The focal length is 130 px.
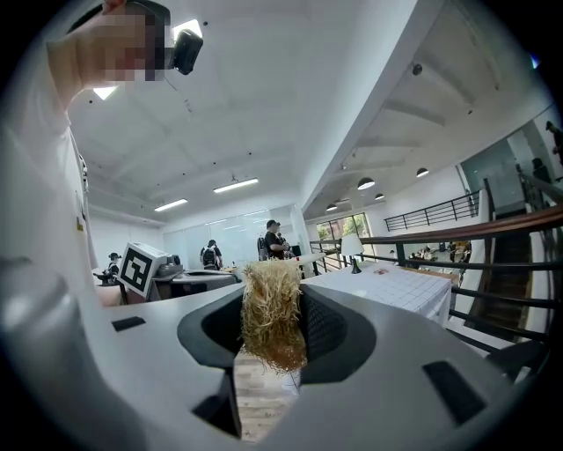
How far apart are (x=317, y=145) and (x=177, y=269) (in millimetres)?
2512

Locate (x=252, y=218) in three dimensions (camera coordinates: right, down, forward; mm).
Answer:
(-906, -79, 4515)

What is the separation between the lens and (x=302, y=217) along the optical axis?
4.342 m

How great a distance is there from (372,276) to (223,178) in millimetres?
4599

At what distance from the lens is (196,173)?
3596 millimetres

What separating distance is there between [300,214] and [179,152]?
3929mm

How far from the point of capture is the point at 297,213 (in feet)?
14.305

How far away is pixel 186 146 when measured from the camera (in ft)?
8.551

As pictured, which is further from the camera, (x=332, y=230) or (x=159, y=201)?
(x=332, y=230)

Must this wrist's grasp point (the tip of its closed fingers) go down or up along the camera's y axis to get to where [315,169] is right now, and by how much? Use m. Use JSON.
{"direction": "up", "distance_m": 1.071}

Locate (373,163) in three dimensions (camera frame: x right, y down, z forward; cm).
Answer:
(418.3, -254.4, 487.3)

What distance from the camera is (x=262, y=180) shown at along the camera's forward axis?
456.9 centimetres

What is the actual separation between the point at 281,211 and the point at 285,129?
2.751 metres

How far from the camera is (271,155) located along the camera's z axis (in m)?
3.719

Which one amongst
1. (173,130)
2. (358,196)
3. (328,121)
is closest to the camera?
(328,121)

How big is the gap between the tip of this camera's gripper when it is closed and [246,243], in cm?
445.5

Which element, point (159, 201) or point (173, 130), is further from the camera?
point (159, 201)

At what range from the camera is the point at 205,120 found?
215.4cm

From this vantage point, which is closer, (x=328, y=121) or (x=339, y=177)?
(x=328, y=121)

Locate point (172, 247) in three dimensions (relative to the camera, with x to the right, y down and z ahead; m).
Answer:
(-4.071, 1.035, 4.311)

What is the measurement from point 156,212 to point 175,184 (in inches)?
77.23

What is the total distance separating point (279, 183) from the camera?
4.547 meters

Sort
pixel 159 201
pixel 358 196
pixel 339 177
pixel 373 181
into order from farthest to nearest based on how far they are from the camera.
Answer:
pixel 358 196
pixel 339 177
pixel 159 201
pixel 373 181

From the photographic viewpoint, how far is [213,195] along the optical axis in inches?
179.08

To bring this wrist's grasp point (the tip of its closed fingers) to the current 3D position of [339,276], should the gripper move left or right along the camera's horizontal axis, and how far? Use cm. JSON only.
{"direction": "right", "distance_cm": 60.4}

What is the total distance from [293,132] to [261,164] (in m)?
1.413

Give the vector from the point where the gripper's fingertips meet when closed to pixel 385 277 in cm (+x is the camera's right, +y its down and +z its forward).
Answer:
(81.0, 37.1, 68.8)
